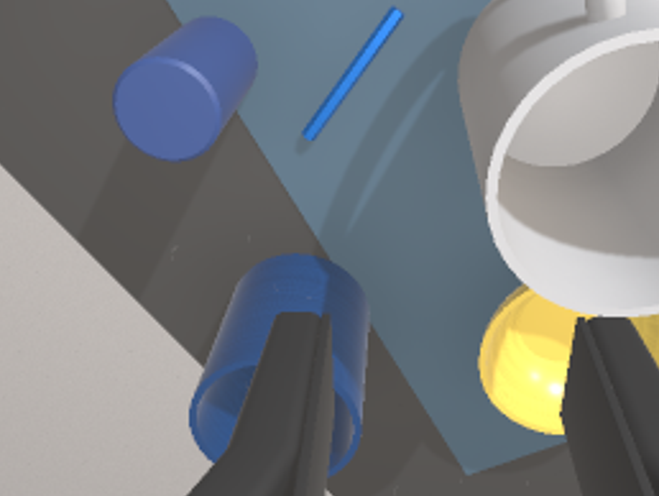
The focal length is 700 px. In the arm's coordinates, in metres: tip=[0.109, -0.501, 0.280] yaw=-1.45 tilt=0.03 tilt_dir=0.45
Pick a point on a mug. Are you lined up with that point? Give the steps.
Mug: at (624, 131)
Spot straight below the gripper: (423, 70)
Offset right in the image ≈ 0.083 m
Offset up in the image ≈ -0.022 m
Image right, in the arm's axes = (cos(yaw), sin(yaw)) = (cos(-1.45), sin(-1.45)) = (0.121, -0.993)
Image up, in the arm's axes = (-sin(yaw), cos(yaw)) = (0.993, 0.121)
Move = offset right × image right + offset up × image up = 0.083 × (0.121, -0.993) + (-0.022) × (0.993, 0.121) = (-0.012, -0.085) m
New position = tip + move = (0.109, -0.501) + (-0.012, -0.085) = (0.097, -0.586) m
Length of the move = √((-0.012)² + (-0.085)²) = 0.086 m
Lined up (within 0.02 m)? 0.086 ≥ 0.02, so no
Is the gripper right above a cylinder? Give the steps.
Cylinder: at (185, 90)
Spot straight below the gripper: (423, 70)
Offset right in the image ≈ -0.076 m
Offset up in the image ≈ 0.010 m (measured in the arm's xy plane; from this camera angle, the point appears below the landing spot)
Image right, in the arm's axes = (cos(yaw), sin(yaw)) = (cos(-1.45), sin(-1.45)) = (0.121, -0.993)
Image up, in the arm's axes = (-sin(yaw), cos(yaw)) = (0.993, 0.121)
Move = offset right × image right + offset up × image up = -0.076 × (0.121, -0.993) + 0.010 × (0.993, 0.121) = (0.001, 0.077) m
New position = tip + move = (0.109, -0.501) + (0.001, 0.077) = (0.110, -0.424) m
Length of the move = √(0.001² + 0.077²) = 0.077 m
Lined up (within 0.02 m)? 0.077 ≥ 0.02, so no
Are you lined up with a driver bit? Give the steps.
Driver bit: at (353, 72)
Spot straight below the gripper: (423, 70)
Offset right in the image ≈ -0.027 m
Offset up in the image ≈ 0.000 m
Image right, in the arm's axes = (cos(yaw), sin(yaw)) = (cos(-1.45), sin(-1.45)) = (0.121, -0.993)
Image up, in the arm's axes = (-sin(yaw), cos(yaw)) = (0.993, 0.121)
Move = offset right × image right + offset up × image up = -0.027 × (0.121, -0.993) + 0.000 × (0.993, 0.121) = (-0.003, 0.027) m
New position = tip + move = (0.109, -0.501) + (-0.003, 0.027) = (0.106, -0.474) m
Length of the move = √((-0.003)² + 0.027²) = 0.027 m
Lined up (within 0.02 m)? 0.027 ≥ 0.02, so no
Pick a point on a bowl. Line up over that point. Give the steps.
Bowl: at (542, 356)
Spot straight below the gripper: (423, 70)
Offset right in the image ≈ 0.064 m
Offset up in the image ≈ -0.139 m
Image right, in the arm's axes = (cos(yaw), sin(yaw)) = (cos(-1.45), sin(-1.45)) = (0.121, -0.993)
Image up, in the arm's axes = (-sin(yaw), cos(yaw)) = (0.993, 0.121)
Move = offset right × image right + offset up × image up = 0.064 × (0.121, -0.993) + (-0.139) × (0.993, 0.121) = (-0.130, -0.080) m
New position = tip + move = (0.109, -0.501) + (-0.130, -0.080) = (-0.021, -0.581) m
Length of the move = √((-0.130)² + (-0.080)²) = 0.153 m
Lined up before the move (within 0.02 m)? 0.153 ≥ 0.02, so no
